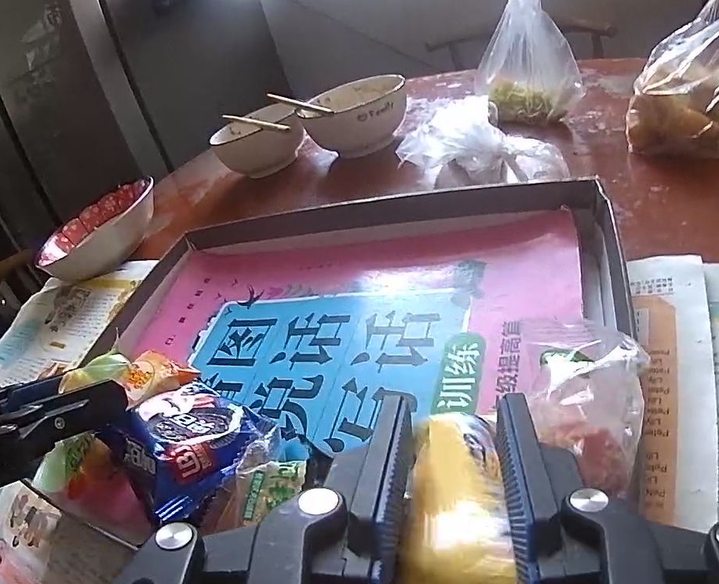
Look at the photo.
### Is the blurred yellow packet at (x=454, y=520) more in the foreground than the spot at pixel (x=238, y=12)? (yes/no)
Yes

### Judging from the image, how far is the spot at pixel (x=299, y=12) from the blurred yellow packet at (x=454, y=520)? A rough figure will do.
About 56 inches

### What's the distance from my viewpoint to the spot at pixel (x=684, y=156)? A rough figure will do.
About 11 inches

### Is it the spot at pixel (x=249, y=458) or the spot at pixel (x=191, y=325) that's farther from the camera?
The spot at pixel (x=191, y=325)

### How do the spot at pixel (x=299, y=12) and the spot at pixel (x=161, y=330) compare, which is closer to the camera?
The spot at pixel (x=161, y=330)

### How far does the spot at pixel (x=238, y=12) sit from the spot at pixel (x=684, y=156)? A rough figure will do.
About 47 inches

